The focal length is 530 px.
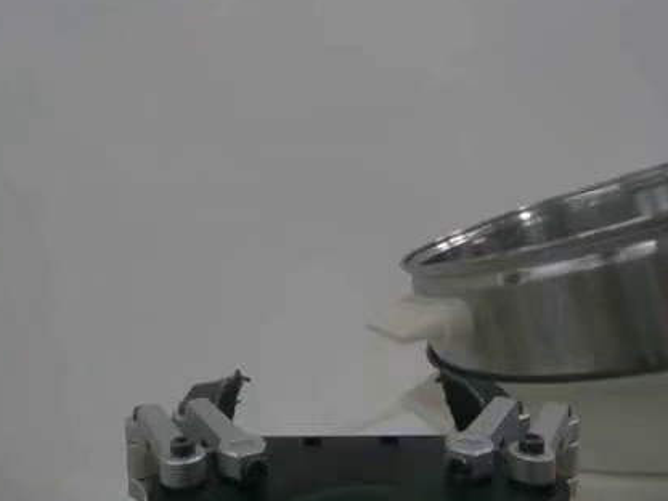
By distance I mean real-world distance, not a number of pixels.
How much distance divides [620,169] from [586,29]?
19.7 centimetres

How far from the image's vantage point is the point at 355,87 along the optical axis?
0.68 m

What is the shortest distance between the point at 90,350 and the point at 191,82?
0.36m

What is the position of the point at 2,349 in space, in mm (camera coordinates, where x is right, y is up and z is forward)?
(-412, -122, 634)

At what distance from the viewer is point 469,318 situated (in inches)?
11.89

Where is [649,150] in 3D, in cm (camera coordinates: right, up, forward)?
(44.6, 14.2, 76.3)

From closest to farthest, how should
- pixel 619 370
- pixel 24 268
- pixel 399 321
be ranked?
1. pixel 619 370
2. pixel 399 321
3. pixel 24 268

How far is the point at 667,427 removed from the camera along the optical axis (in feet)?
0.83

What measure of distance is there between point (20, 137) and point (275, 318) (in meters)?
0.38

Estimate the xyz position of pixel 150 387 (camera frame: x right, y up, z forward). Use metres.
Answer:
(-0.238, -0.177, 0.670)

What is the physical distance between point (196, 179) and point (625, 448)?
0.54m

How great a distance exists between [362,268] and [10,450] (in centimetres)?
50.7

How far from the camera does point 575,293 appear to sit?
25.9 centimetres

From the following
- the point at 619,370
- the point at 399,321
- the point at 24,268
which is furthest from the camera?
the point at 24,268

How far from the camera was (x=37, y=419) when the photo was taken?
2.129 ft

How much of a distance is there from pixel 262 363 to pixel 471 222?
0.34m

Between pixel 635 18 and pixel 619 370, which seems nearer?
pixel 619 370

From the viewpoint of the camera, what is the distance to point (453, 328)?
12.22 inches

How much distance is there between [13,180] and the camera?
0.62m

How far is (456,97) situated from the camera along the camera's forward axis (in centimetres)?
70.9

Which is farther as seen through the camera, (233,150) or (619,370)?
(233,150)

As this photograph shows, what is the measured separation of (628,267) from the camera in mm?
247

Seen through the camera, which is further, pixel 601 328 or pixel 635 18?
pixel 635 18
